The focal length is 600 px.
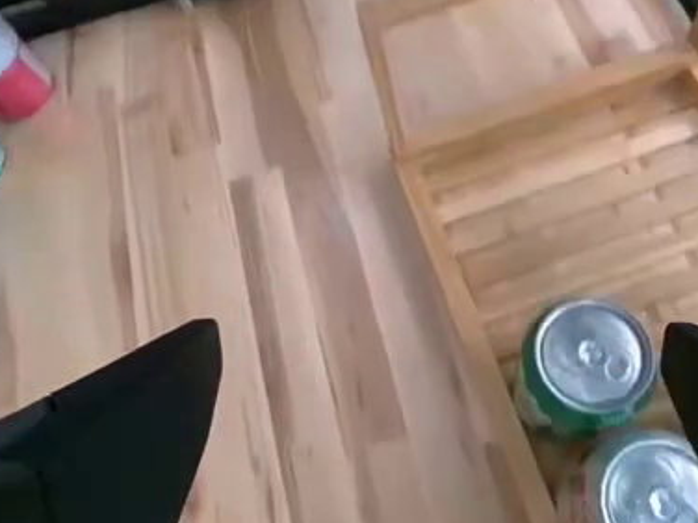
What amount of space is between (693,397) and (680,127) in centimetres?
41.5

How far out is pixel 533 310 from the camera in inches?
16.13

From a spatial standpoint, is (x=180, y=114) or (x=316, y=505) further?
(x=180, y=114)

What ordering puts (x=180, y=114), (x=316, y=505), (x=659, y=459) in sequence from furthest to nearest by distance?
(x=180, y=114)
(x=316, y=505)
(x=659, y=459)

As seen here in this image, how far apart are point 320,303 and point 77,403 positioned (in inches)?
14.52

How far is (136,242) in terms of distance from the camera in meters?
0.492

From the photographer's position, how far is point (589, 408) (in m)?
0.272

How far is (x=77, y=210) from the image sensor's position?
514 mm

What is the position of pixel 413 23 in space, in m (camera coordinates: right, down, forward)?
(0.057, -0.210, 0.520)

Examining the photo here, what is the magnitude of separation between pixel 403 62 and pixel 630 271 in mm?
254

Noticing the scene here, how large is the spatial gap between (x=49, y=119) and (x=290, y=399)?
346mm

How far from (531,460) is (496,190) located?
0.640 feet

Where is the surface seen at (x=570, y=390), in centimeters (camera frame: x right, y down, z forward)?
(10.4, 6.0, 27.4)

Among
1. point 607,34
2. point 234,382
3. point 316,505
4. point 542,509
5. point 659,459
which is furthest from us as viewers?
point 607,34

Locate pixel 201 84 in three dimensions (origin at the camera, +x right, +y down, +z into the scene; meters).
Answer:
(-0.130, -0.158, 0.540)

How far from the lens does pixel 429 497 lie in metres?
0.383

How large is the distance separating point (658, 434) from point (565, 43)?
346mm

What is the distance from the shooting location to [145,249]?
0.487m

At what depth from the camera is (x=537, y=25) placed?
495mm

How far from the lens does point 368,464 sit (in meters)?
0.397

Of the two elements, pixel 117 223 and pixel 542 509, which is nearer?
pixel 542 509

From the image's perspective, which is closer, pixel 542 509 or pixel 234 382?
pixel 542 509

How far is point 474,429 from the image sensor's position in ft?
1.288
